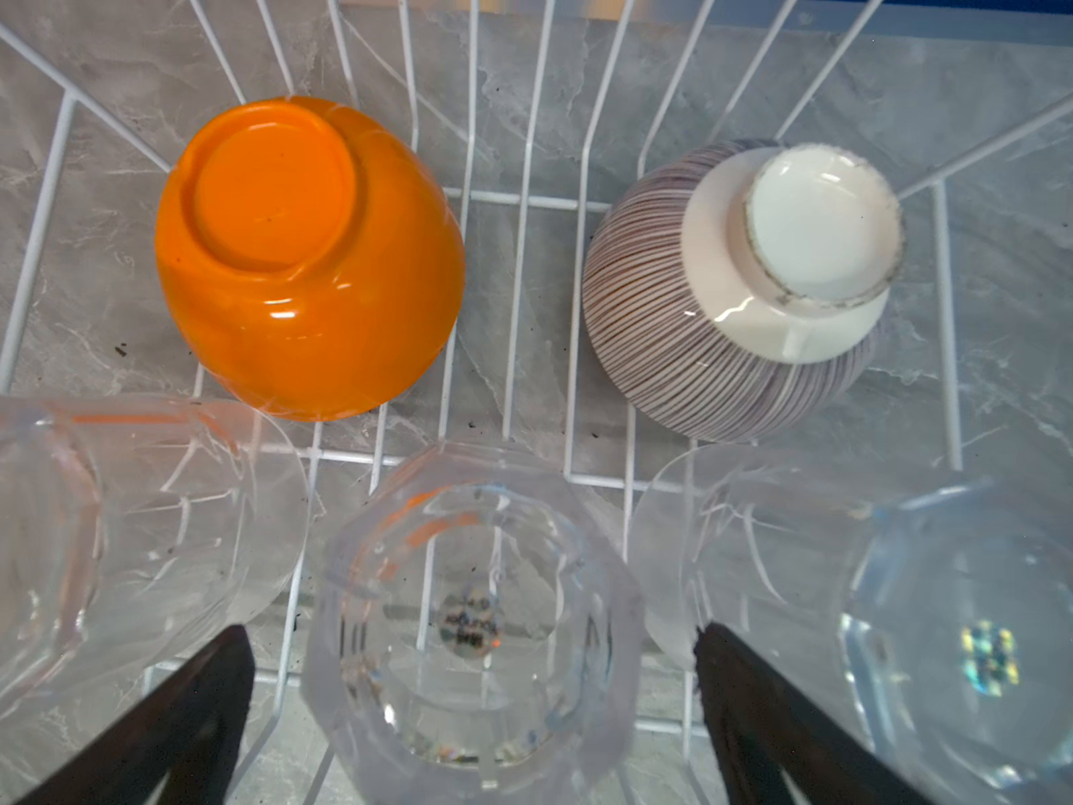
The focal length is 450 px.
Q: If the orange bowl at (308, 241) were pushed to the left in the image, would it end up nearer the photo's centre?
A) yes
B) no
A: B) no
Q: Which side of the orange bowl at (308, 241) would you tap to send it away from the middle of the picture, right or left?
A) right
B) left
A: A) right
